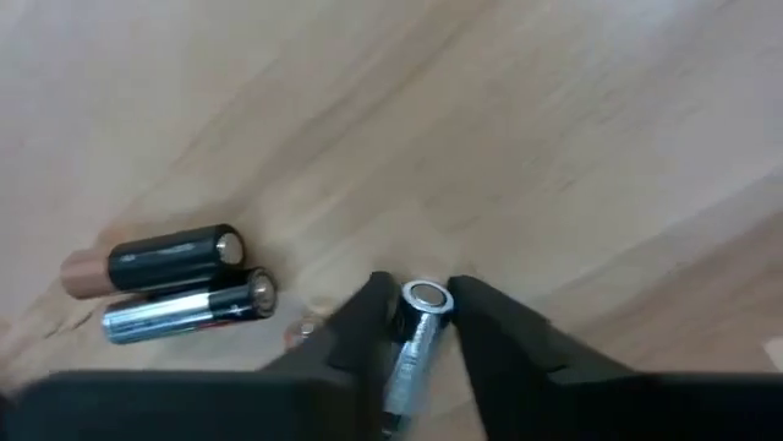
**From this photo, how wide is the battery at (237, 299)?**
My estimate is 1 centimetre.

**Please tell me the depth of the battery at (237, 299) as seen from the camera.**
The depth is 10 centimetres.

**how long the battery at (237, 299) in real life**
Around 5 centimetres long.

